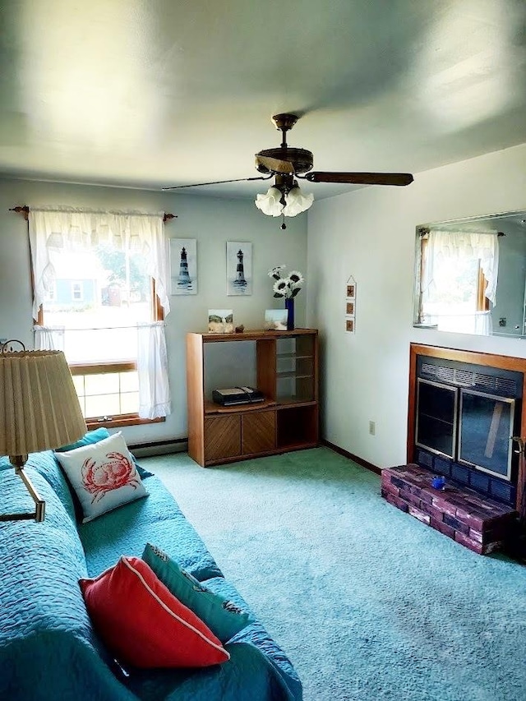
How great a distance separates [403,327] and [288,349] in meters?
1.53

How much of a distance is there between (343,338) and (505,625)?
2.85 metres

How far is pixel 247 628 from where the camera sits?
1642mm

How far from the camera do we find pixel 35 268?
409 cm

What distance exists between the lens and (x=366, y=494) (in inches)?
154

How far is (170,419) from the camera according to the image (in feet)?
15.9

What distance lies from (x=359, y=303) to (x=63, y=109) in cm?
293

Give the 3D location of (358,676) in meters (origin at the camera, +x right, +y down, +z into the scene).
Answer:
(0.40, 1.36, 2.07)

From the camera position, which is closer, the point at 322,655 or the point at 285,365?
the point at 322,655

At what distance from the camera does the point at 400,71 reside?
6.38 feet

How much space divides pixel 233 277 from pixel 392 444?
7.23 ft

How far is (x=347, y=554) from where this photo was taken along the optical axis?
9.93ft

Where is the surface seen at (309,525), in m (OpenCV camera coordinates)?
(0.32, 1.20, 3.40)

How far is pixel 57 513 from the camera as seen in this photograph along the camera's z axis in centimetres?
200

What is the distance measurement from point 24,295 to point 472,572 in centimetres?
384

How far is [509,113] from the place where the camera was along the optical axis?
244 cm

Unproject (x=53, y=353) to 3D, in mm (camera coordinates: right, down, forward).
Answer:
(-545, 9, 1289)

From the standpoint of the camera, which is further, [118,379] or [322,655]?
[118,379]

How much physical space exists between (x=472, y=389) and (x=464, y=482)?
2.23ft

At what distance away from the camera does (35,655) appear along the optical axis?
3.63 ft

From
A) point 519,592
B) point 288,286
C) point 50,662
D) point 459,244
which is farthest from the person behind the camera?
point 288,286

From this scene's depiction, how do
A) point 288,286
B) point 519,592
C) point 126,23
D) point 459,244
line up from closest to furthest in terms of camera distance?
point 126,23
point 519,592
point 459,244
point 288,286
